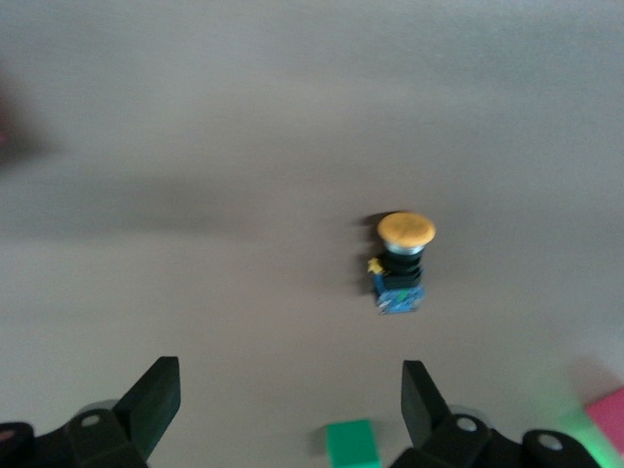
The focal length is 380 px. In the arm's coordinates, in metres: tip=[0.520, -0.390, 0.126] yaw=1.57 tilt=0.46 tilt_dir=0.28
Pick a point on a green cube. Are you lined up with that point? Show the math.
Green cube: pixel (352, 448)
Going straight down, the gripper lands at: (275, 232)
Offset right in the picture ~ 0.062 m
Offset up in the picture ~ -0.260 m
Picture right, in the arm's axes = (cos(yaw), sin(yaw)) = (cos(1.57), sin(1.57)) = (0.001, 1.000)
Picture up, in the arm's axes = (-sin(yaw), cos(yaw)) = (-1.000, 0.001)
Move = offset right * picture right + offset up * picture up = 0.062 * (0.001, 1.000) + (-0.260) * (-1.000, 0.001) = (0.260, 0.062) m
Goal = tip + move = (0.520, -0.390) + (0.260, 0.062) = (0.780, -0.328) m
Length of the move = sqrt(0.260**2 + 0.062**2) = 0.267 m
Lined up (within 0.02 m)? 0.267 >= 0.02, so no
